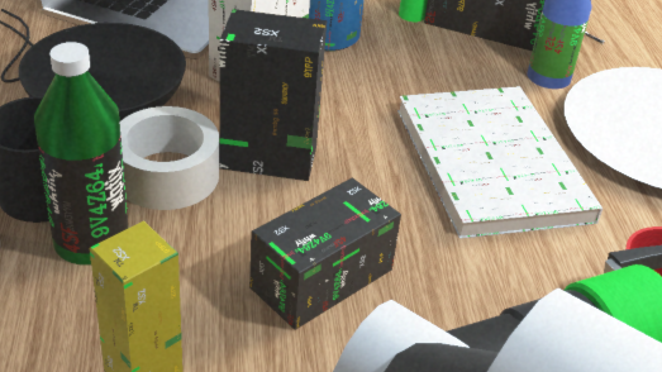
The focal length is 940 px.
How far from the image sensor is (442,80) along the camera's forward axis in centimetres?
111.5

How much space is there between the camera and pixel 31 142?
91.6 centimetres

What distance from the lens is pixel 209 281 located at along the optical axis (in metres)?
0.838

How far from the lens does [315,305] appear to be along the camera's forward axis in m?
0.803

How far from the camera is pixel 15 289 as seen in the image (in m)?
0.812

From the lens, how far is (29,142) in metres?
0.915

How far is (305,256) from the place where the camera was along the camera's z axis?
2.530ft

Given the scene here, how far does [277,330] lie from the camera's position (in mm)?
800

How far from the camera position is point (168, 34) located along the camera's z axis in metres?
1.127

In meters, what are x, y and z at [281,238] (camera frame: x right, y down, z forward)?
(-0.042, 0.044, 0.785)
